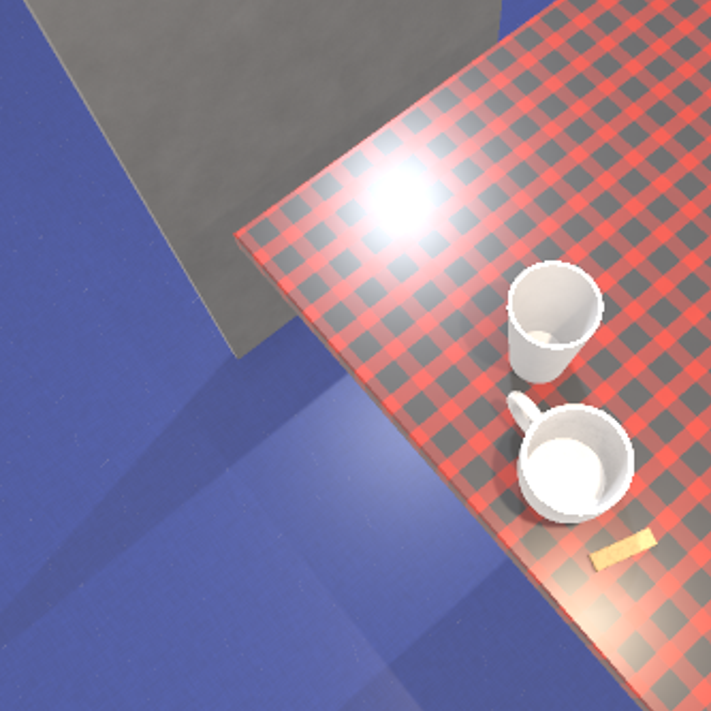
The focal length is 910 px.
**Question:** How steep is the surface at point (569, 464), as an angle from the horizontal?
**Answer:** 0°

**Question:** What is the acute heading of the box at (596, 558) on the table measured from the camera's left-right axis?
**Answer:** 22°

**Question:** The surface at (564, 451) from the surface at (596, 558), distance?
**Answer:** 8.7 cm

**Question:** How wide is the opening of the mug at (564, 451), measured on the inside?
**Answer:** 7.4 cm

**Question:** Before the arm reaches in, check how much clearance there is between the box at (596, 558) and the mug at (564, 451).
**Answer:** 2.5 cm

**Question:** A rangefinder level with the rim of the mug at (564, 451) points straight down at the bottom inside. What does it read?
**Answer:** 6.6 cm

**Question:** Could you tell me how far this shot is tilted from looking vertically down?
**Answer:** 20°

